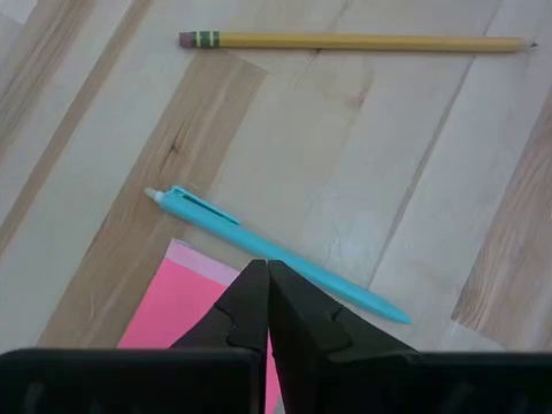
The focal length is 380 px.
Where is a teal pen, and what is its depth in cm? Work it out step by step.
Location: (177, 200)
Endpoints: (155, 190), (406, 315)
Size in the image = sqrt((406 - 155)**2 + (315 - 190)**2) = 280 px
True size ~ 13.8 cm
Depth = focal length * true size / size in the image = 380 * 13.8 / 280 = 18.7 cm
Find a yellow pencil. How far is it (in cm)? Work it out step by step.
Location: (192, 39)
Endpoints: (179, 39), (535, 45)
Size in the image = sqrt((535 - 179)**2 + (45 - 39)**2) = 356 px
True size ~ 19.3 cm
Depth = focal length * true size / size in the image = 380 * 19.3 / 356 = 20.6 cm
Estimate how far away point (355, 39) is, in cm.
19.7
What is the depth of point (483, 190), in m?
0.19
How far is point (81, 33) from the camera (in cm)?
19.6
